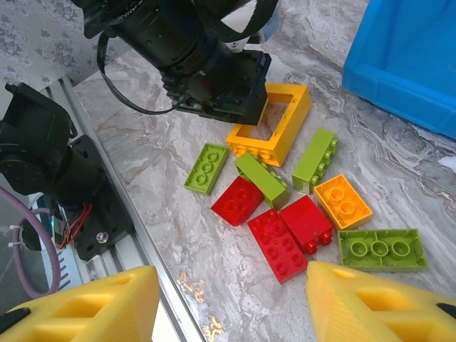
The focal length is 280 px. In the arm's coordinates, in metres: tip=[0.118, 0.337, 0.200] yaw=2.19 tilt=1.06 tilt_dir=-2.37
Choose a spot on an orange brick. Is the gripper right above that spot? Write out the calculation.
Orange brick: pixel (342, 201)
Where the gripper would land: (288, 325)
Gap right in the picture ≈ 0.066 m
Gap up in the picture ≈ 0.099 m
Picture right, in the arm's axes = (cos(yaw), sin(yaw)) = (cos(2.19), sin(2.19)) = (-0.580, 0.814)
Picture up, in the arm's axes = (-sin(yaw), cos(yaw)) = (-0.814, -0.580)
Move = gap right · picture right + gap up · picture up = 0.066 · (-0.580, 0.814) + 0.099 · (-0.814, -0.580) = (-0.119, -0.004) m
Target = tip + move = (0.118, 0.337) + (-0.119, -0.004) = (-0.001, 0.333) m
Length of the move = √((-0.119)² + (-0.004)²) = 0.119 m
Lined up (within 0.02 m)? 0.119 ≥ 0.02, so no
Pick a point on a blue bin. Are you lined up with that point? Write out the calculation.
Blue bin: pixel (406, 58)
Where the gripper would land: (288, 325)
Gap right in the picture ≈ 0.187 m
Gap up in the picture ≈ 0.289 m
Picture right, in the arm's axes = (cos(yaw), sin(yaw)) = (cos(2.19), sin(2.19)) = (-0.580, 0.814)
Picture up, in the arm's axes = (-sin(yaw), cos(yaw)) = (-0.814, -0.580)
Move = gap right · picture right + gap up · picture up = 0.187 · (-0.580, 0.814) + 0.289 · (-0.814, -0.580) = (-0.344, -0.015) m
Target = tip + move = (0.118, 0.337) + (-0.344, -0.015) = (-0.226, 0.322) m
Length of the move = √((-0.344)² + (-0.015)²) = 0.344 m
Lined up (within 0.02 m)? 0.344 ≥ 0.02, so no
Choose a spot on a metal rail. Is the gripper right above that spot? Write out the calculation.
Metal rail: pixel (130, 254)
Where the gripper would land: (288, 325)
Gap right in the picture ≈ -0.169 m
Gap up in the picture ≈ 0.078 m
Picture right, in the arm's axes = (cos(yaw), sin(yaw)) = (cos(2.19), sin(2.19)) = (-0.580, 0.814)
Picture up, in the arm's axes = (-sin(yaw), cos(yaw)) = (-0.814, -0.580)
Move = gap right · picture right + gap up · picture up = -0.169 · (-0.580, 0.814) + 0.078 · (-0.814, -0.580) = (0.035, -0.183) m
Target = tip + move = (0.118, 0.337) + (0.035, -0.183) = (0.153, 0.154) m
Length of the move = √(0.035² + (-0.183)²) = 0.186 m
Lined up (within 0.02 m)? 0.186 ≥ 0.02, so no
